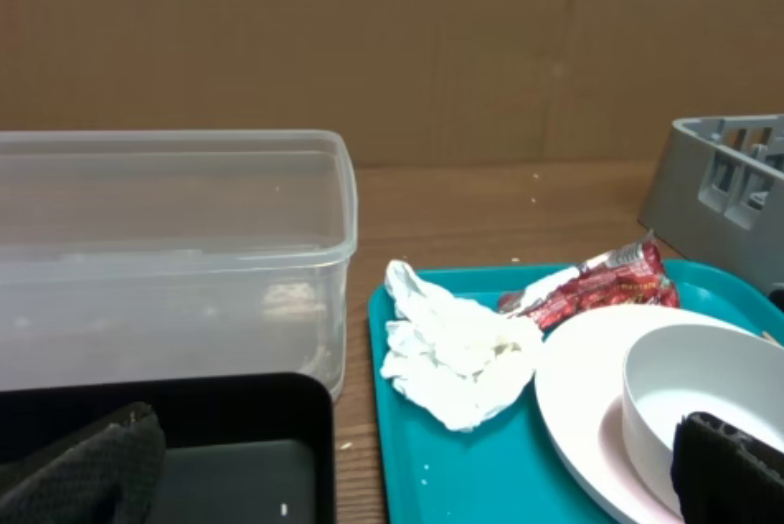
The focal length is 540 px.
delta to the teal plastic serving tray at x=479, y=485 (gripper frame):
Right: 1.2 inches, then down: 6.2 inches, then forward: 4.7 inches.
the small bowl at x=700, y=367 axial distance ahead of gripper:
7.2 inches.
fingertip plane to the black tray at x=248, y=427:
5.5 inches.
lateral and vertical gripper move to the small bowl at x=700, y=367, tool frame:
Right: 6.5 inches, then down: 5.2 inches.
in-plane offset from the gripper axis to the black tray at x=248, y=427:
Left: 3.6 inches, then down: 5.4 inches.
